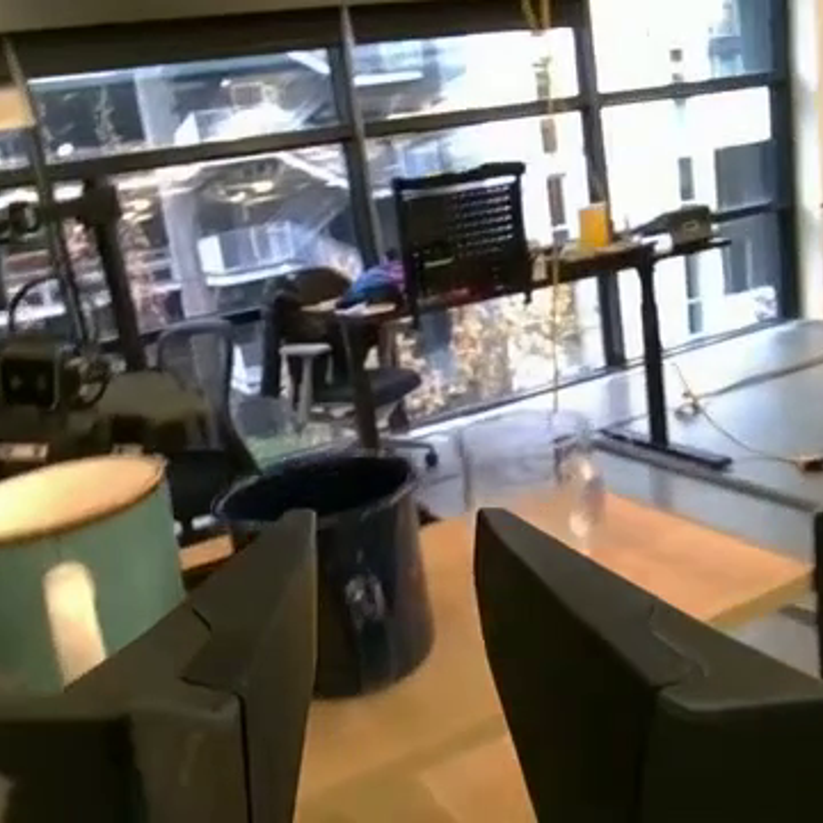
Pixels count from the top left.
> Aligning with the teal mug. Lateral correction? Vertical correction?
Left 11.1 cm / down 8.4 cm.
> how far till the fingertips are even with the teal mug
14.0 cm.
